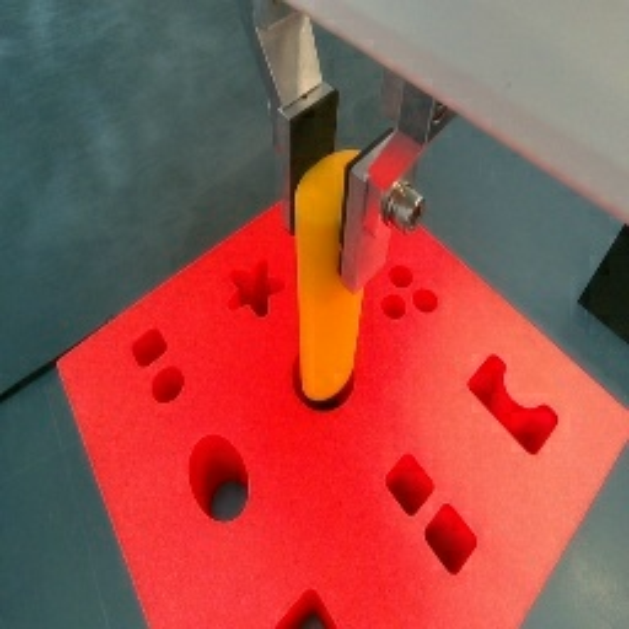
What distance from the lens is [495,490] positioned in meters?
0.184

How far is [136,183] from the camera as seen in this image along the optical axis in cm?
30.1

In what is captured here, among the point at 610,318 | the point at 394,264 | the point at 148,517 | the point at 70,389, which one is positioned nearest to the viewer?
the point at 148,517

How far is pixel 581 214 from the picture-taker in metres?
0.348

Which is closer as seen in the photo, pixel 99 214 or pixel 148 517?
pixel 148 517

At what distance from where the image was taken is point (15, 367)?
0.895 ft

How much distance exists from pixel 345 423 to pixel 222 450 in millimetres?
69

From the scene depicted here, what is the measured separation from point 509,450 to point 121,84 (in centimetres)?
32.2

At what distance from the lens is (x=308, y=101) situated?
129mm

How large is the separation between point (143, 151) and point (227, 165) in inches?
2.63

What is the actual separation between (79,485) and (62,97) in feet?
0.675

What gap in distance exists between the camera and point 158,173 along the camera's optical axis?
12.08 inches

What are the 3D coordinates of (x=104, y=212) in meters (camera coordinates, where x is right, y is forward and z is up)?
(-0.155, 0.292, 0.060)

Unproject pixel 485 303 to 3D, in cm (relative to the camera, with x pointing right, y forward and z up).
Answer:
(11.1, 23.8, 0.6)

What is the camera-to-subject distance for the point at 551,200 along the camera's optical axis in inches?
14.09

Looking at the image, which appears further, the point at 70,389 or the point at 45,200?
the point at 45,200

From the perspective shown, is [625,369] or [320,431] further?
[625,369]

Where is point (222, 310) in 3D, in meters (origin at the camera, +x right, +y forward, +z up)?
(-0.053, 0.242, 0.003)

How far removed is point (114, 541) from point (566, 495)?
0.804 feet

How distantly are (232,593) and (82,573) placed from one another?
0.364 ft

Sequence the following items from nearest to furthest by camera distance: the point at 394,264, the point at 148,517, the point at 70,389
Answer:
the point at 148,517 → the point at 70,389 → the point at 394,264

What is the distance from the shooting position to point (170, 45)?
0.305 m

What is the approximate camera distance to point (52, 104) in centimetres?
27.4
